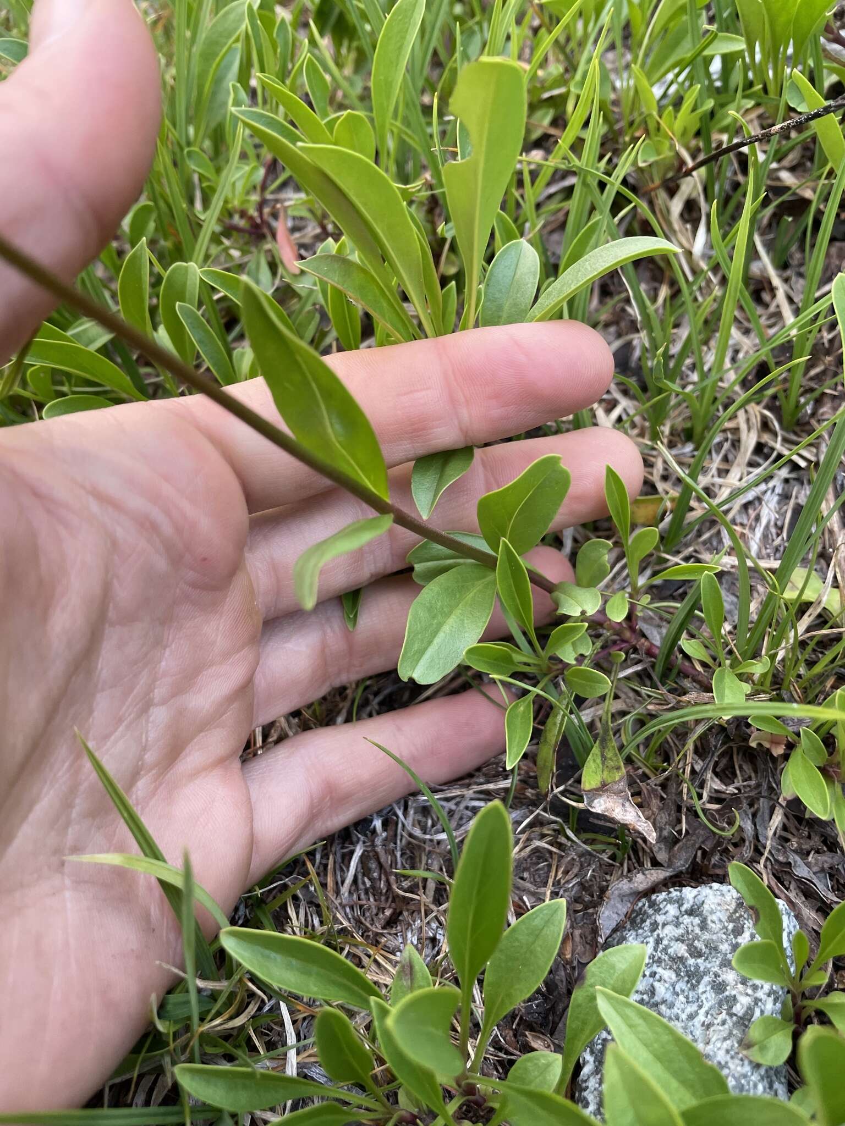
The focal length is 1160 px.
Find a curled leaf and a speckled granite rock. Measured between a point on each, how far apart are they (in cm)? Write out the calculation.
Curled leaf: pixel (611, 783), depth: about 25.1 cm
Speckled granite rock: pixel (697, 983), depth: about 23.0 cm
Gap in the image plane: about 3.9 cm
Depth gap = 25.1 - 23.0 = 2.1 cm
Total distance = sqrt(gap in the image plane^2 + depth gap^2) = sqrt(3.9^2 + 2.1^2) = 4.4 cm
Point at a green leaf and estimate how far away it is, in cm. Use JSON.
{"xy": [486, 161], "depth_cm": 21.3}
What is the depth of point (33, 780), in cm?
23.8
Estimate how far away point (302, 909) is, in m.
0.27
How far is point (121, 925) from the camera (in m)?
0.24
